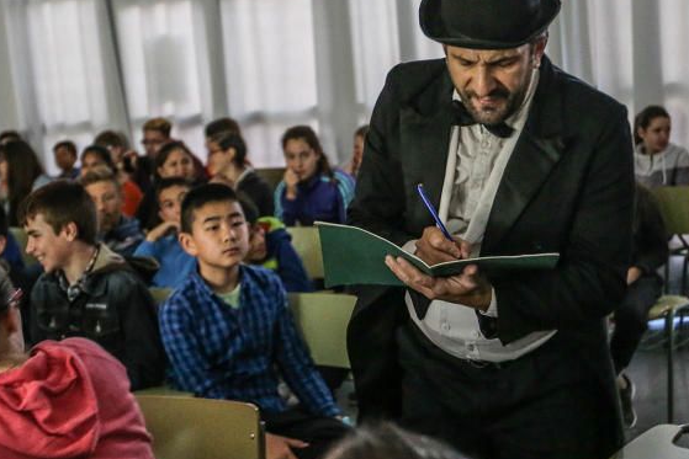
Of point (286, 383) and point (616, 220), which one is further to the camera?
point (286, 383)

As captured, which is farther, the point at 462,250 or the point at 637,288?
the point at 637,288

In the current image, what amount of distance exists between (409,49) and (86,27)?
9.64 ft

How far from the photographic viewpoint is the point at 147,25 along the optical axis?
866 centimetres

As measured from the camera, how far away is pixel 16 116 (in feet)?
30.8

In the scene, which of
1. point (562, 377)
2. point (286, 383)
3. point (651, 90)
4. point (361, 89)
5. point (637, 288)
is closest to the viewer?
point (562, 377)

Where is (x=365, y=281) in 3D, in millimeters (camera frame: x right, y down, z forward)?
(37, 94, 2017)

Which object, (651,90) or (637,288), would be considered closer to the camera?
(637,288)

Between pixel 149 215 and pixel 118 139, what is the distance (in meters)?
1.74

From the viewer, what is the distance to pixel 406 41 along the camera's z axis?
24.5 feet

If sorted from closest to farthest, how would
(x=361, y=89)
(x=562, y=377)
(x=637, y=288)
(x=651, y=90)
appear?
(x=562, y=377) → (x=637, y=288) → (x=651, y=90) → (x=361, y=89)

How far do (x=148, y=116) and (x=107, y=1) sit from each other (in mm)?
959

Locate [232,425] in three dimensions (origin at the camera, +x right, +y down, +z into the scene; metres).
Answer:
(-0.22, 0.39, 2.16)

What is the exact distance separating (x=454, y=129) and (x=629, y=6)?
16.1ft

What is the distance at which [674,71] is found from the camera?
21.5 feet

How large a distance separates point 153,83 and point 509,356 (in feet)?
23.2

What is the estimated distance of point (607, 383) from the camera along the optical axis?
210cm

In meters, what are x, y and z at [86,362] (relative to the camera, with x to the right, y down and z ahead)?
(-0.42, 0.22, 1.79)

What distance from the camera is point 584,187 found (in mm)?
1999

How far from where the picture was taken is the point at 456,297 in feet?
6.20

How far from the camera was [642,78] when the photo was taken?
658cm

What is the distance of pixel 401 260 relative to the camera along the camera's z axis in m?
1.88

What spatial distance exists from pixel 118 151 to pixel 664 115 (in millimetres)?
3319
